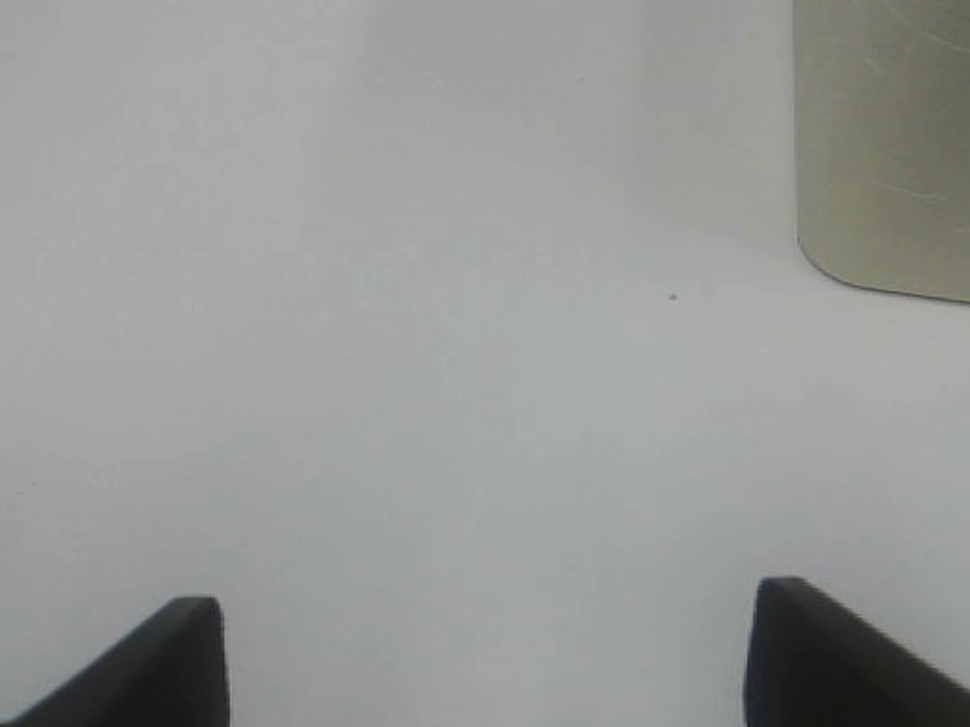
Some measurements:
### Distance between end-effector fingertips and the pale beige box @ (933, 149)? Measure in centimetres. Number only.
33.5

